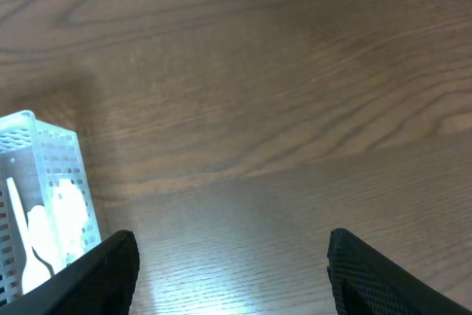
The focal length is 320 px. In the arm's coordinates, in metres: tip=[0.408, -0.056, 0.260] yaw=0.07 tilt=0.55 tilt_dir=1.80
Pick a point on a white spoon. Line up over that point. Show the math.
White spoon: at (37, 275)
Spot straight below the gripper: (251, 196)
Error right in the picture ≈ -0.254 m
Error up in the picture ≈ -0.094 m
Picture right, in the arm's axes = (cos(yaw), sin(yaw)) = (cos(0.07), sin(0.07)) = (0.998, 0.070)
Picture up, in the arm's axes = (-sin(yaw), cos(yaw)) = (-0.070, 0.998)
Move = error right · picture right + error up · picture up = -0.254 · (0.998, 0.070) + (-0.094) · (-0.070, 0.998) = (-0.247, -0.112) m
Target = tip + move = (0.408, -0.056) + (-0.247, -0.112) = (0.161, -0.168) m
Distance to move = √((-0.247)² + (-0.112)²) = 0.271 m
Lined up before moving (within 0.02 m)? 0.271 ≥ 0.02, so no
